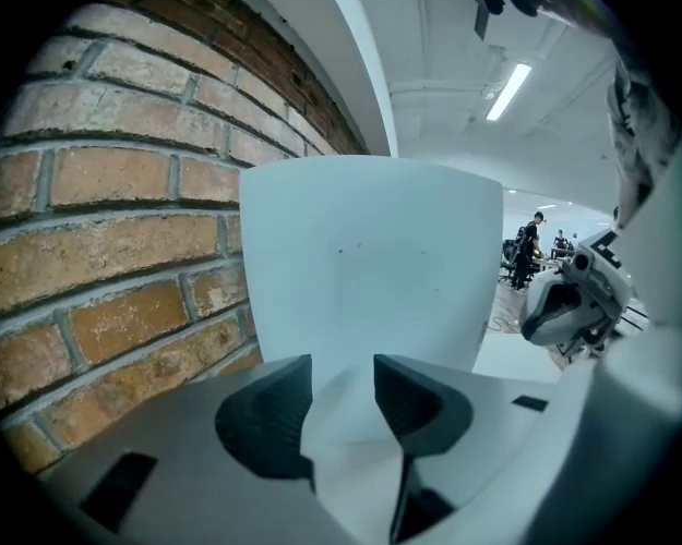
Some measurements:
Input: Could you estimate how far the spot at pixel [453, 302] is from the camera?
A) 12 cm
B) 6 cm
C) 4 cm
D) 8 cm
Output: A) 12 cm
Input: If you stretched a string from the spot at pixel [319, 123] straight to the spot at pixel [447, 145], how long would it be?
A) 117 cm
B) 172 cm
C) 252 cm
D) 370 cm
Output: D) 370 cm
Input: How far is the spot at pixel [404, 289] from me, looking through this camera?
A) 12 cm
B) 22 cm
Output: A) 12 cm
Input: How far does the camera sit from the spot at pixel [297, 204]?
A) 18 cm
B) 12 cm
C) 5 cm
D) 8 cm
Output: B) 12 cm
Input: From this vantage point, how far off is the spot at pixel [447, 145]?
A) 244 cm
B) 154 cm
C) 97 cm
D) 62 cm
Output: A) 244 cm
